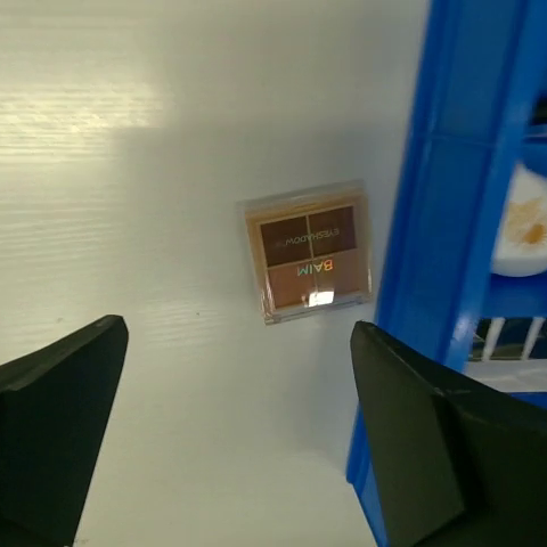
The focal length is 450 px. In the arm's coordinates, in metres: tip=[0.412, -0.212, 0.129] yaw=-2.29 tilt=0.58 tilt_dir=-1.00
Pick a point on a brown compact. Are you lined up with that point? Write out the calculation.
Brown compact: pixel (308, 254)
Where the gripper would land: (210, 245)
Gap right in the image ~ 0.055 m
Gap up in the image ~ -0.006 m
Image right, in the arm's axes = (cos(yaw), sin(yaw)) = (cos(-2.29), sin(-2.29)) = (-0.659, -0.752)
Image up, in the arm's axes = (-sin(yaw), cos(yaw)) = (0.752, -0.659)
Move = gap right * image right + gap up * image up = 0.055 * (-0.659, -0.752) + (-0.006) * (0.752, -0.659) = (-0.041, -0.037) m
New position = tip + move = (0.412, -0.212) + (-0.041, -0.037) = (0.371, -0.249) m
Length of the move = sqrt((-0.041)**2 + (-0.037)**2) = 0.055 m
Lined up (within 0.02 m)? 0.055 >= 0.02, so no
